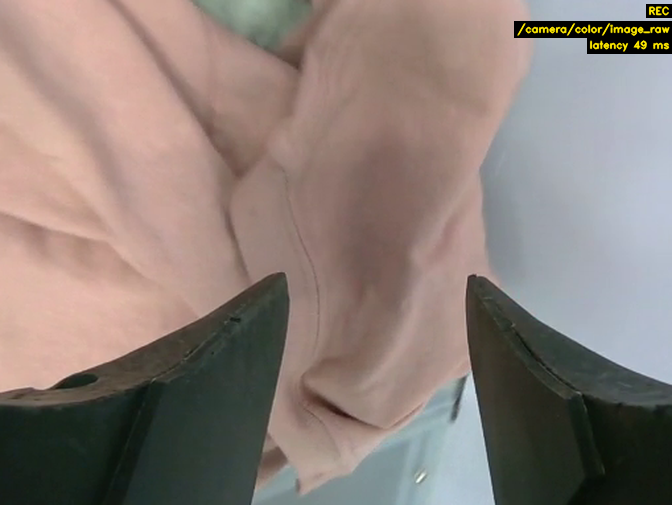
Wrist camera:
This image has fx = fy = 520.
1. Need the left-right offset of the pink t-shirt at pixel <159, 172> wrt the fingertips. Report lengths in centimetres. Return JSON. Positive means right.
{"right_cm": -6.8}
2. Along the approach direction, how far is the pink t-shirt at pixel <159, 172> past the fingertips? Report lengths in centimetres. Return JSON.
{"value_cm": 3.3}
